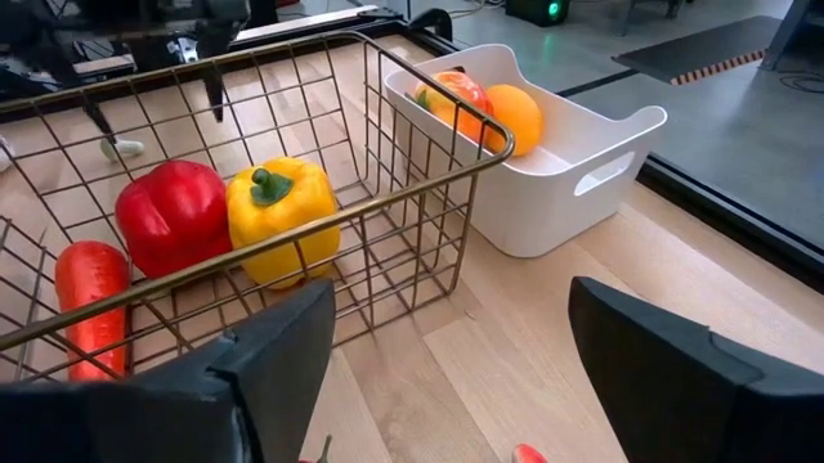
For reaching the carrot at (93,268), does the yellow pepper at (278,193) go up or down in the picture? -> down
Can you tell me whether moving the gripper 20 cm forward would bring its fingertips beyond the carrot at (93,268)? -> yes
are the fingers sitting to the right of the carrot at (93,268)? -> yes
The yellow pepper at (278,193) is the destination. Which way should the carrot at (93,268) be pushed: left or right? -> right
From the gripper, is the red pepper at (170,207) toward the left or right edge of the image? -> left
